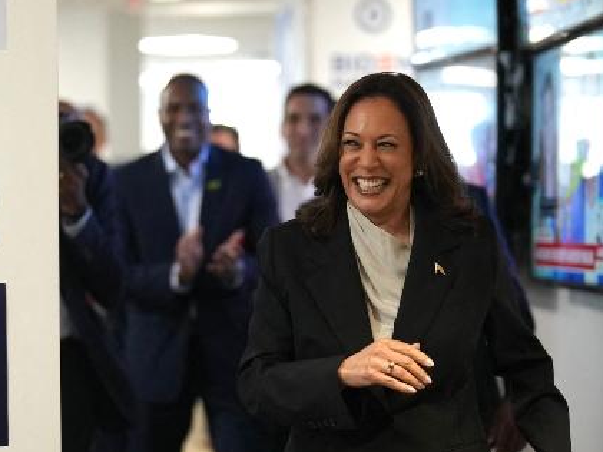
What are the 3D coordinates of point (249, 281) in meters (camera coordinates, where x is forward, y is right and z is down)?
(5.27, -0.16, 0.17)

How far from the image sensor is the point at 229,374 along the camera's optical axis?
520cm

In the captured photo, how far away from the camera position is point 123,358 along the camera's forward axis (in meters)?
5.38

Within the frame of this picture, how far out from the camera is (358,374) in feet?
10.1

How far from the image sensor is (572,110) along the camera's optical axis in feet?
15.5

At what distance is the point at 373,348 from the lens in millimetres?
3087

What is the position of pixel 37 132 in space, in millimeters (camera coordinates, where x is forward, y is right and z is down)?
(3267, -503, -179)

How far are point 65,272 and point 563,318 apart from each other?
157cm

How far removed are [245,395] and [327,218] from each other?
0.39m

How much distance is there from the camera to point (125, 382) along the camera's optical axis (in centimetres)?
472

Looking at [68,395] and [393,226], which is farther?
[68,395]

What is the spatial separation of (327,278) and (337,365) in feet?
0.80

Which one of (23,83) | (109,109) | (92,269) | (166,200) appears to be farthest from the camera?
(109,109)

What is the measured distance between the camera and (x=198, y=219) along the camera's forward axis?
5.33 meters

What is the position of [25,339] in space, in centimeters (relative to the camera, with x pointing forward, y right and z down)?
(327, -53, 22)

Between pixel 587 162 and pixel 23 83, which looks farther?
pixel 587 162

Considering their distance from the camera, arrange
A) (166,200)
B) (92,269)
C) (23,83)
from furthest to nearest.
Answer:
(166,200) > (92,269) > (23,83)

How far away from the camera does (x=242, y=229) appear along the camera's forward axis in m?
5.29

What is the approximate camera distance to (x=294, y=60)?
35.4 ft

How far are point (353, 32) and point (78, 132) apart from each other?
592cm

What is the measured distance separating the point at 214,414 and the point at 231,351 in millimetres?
202

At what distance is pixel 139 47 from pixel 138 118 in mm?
720
